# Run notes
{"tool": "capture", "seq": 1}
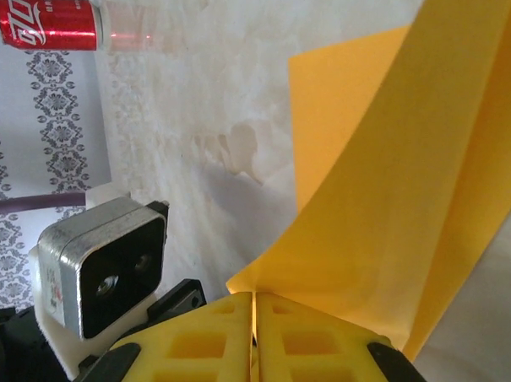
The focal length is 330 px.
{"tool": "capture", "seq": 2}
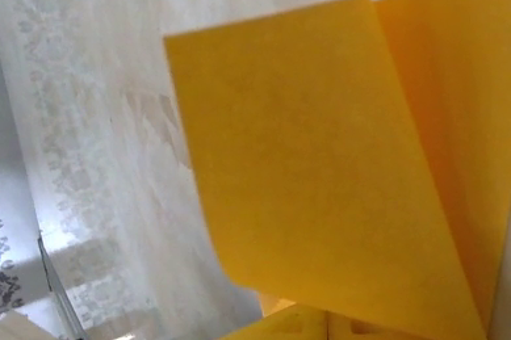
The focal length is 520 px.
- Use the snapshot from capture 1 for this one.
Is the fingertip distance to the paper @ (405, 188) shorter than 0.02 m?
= nope
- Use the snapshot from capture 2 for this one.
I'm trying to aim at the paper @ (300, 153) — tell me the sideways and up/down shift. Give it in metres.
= left 0.004 / up 0.041
